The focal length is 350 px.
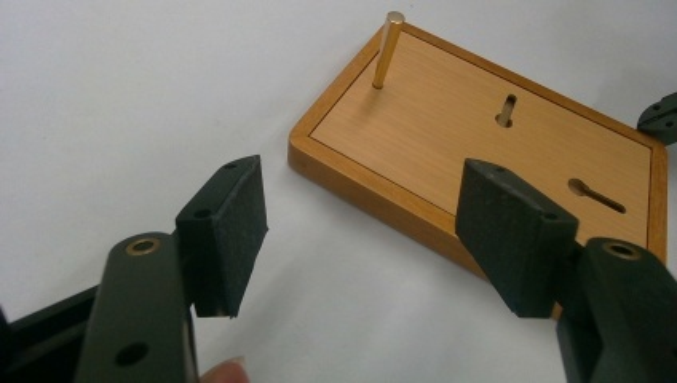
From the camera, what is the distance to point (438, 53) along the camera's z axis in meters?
0.200

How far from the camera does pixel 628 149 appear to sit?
0.182 metres

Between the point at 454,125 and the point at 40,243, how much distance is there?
0.618 feet

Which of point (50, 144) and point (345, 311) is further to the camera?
point (50, 144)

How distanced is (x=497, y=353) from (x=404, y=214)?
0.067 meters

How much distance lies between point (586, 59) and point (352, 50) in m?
0.179

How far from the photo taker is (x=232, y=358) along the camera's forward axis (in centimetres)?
12.6

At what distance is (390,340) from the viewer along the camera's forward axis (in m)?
0.137

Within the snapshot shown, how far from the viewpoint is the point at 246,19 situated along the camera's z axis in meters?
0.226

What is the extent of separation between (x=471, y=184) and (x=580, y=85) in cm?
20.3

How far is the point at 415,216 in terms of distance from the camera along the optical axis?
14.8cm

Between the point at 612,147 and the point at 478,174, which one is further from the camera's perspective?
the point at 612,147

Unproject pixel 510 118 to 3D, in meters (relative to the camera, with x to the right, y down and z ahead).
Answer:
(0.090, -0.038, 0.181)

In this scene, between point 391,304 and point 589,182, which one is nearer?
point 391,304

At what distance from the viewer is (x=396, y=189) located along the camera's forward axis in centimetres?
15.1

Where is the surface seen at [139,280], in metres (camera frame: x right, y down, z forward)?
(-0.036, 0.016, 0.062)

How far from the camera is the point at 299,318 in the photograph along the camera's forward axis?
0.137 m

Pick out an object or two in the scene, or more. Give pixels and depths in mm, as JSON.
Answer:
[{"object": "brass pin", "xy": [387, 48], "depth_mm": 164}]
